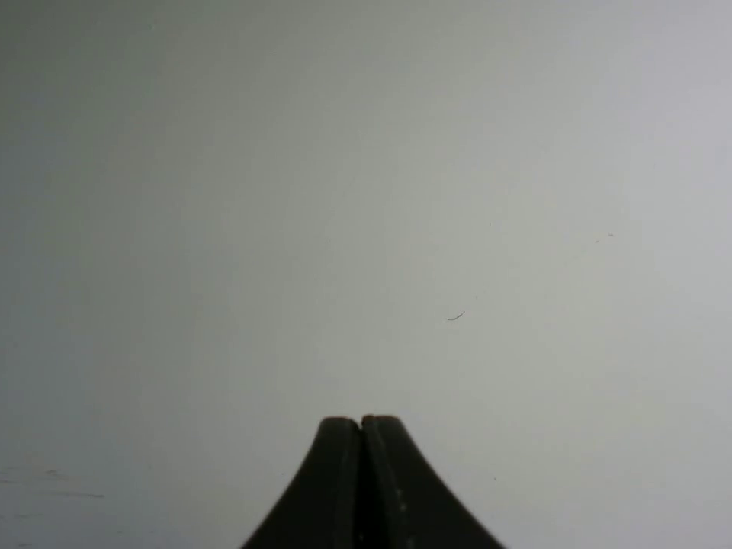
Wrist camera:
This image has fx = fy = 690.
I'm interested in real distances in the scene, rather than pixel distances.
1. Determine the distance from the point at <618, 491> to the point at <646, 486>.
Approximately 0.6 inches.
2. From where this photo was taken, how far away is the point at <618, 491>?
Approximately 13.4 inches.
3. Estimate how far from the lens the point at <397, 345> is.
Approximately 13.2 inches.
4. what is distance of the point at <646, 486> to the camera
Approximately 13.4 inches.
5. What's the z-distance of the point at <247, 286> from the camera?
Approximately 13.1 inches.
